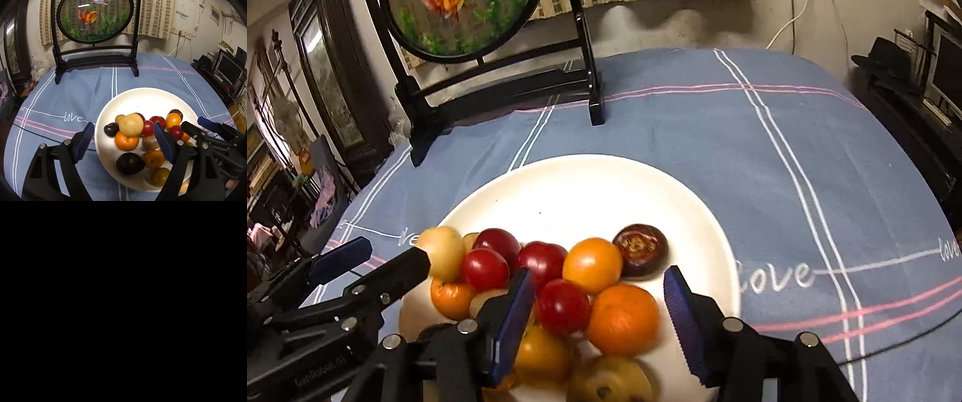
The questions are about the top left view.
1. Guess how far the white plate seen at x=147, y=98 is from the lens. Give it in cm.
Roughly 25.9 cm from the viewpoint.
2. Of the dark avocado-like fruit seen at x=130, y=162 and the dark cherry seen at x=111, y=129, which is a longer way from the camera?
Farther: the dark cherry
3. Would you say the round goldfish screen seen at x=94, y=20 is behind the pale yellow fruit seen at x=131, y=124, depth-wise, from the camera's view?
yes
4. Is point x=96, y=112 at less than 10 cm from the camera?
no
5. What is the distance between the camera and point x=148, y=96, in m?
Estimated at 0.261 m.
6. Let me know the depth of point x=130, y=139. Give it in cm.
It's 15.2 cm away.
